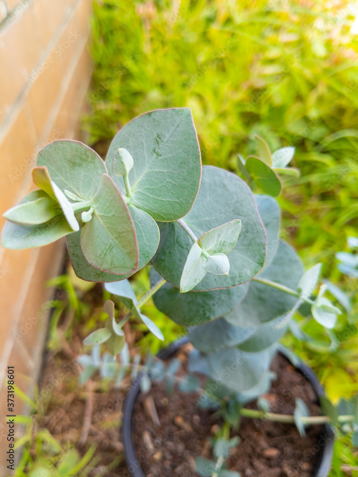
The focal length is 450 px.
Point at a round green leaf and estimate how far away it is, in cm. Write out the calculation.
Pixel: (210, 216)
Endpoints: (178, 286), (246, 185)
Span in the image = sqrt((246 - 178)^2 + (286 - 185)^2) = 122 px
Physical span ≈ 6.6 cm
Distance from the camera = focal length * physical span / span in the image = 450 * 6.6 / 122 = 24.3 cm
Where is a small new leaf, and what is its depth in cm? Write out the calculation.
Pixel: (55, 194)
Endpoints: (35, 167), (79, 229)
Span in the image = sqrt((79 - 35)^2 + (229 - 167)^2) = 76 px
Physical span ≈ 3.2 cm
Distance from the camera = focal length * physical span / span in the image = 450 * 3.2 / 76 = 18.9 cm
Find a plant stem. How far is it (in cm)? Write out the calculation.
Pixel: (291, 418)
Endpoints: (240, 413), (352, 420)
Span in the image = sqrt((352 - 240)^2 + (420 - 413)^2) = 112 px
Physical span ≈ 10.4 cm
Distance from the camera = focal length * physical span / span in the image = 450 * 10.4 / 112 = 41.8 cm
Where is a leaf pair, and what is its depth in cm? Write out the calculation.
Pixel: (149, 182)
Endpoints: (102, 281), (183, 108)
Span in the image = sqrt((183 - 102)^2 + (281 - 108)^2) = 191 px
Physical span ≈ 9.5 cm
Distance from the camera = focal length * physical span / span in the image = 450 * 9.5 / 191 = 22.4 cm
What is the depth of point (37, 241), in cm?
19.8
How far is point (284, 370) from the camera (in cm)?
46.4
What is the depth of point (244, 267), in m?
0.24
